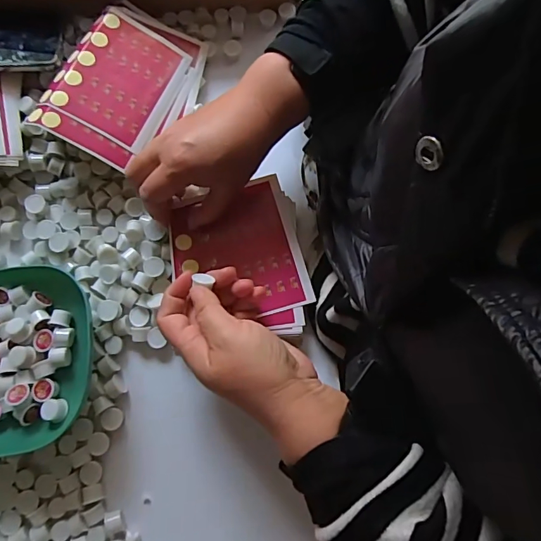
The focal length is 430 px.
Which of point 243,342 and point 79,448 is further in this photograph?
point 79,448

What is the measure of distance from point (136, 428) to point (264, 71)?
0.301 m

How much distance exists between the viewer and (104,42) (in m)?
0.362

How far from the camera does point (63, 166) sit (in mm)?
379

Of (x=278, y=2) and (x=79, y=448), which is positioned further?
(x=278, y=2)

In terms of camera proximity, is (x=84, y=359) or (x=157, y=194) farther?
(x=84, y=359)

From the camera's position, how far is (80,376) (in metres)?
0.346

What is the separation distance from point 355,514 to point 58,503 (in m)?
0.240

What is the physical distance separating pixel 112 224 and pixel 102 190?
1.27 inches

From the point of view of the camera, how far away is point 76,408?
33.9 centimetres

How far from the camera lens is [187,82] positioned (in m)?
0.392

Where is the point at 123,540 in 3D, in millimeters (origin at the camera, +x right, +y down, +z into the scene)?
(-115, 208, 347)

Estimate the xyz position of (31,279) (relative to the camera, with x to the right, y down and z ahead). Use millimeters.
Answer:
(-195, 6, 347)

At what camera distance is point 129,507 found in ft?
1.156

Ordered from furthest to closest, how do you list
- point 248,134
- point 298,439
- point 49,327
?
point 49,327 → point 248,134 → point 298,439

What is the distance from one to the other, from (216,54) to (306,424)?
1.129ft

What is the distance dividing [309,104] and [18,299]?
0.280 m

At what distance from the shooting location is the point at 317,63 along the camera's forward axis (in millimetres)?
294

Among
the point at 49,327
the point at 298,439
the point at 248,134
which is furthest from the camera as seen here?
the point at 49,327

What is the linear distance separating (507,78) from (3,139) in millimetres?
386

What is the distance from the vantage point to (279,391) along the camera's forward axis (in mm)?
269

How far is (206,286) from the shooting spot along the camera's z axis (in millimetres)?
315

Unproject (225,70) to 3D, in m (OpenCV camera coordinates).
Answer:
(-0.045, -0.197, 0.412)
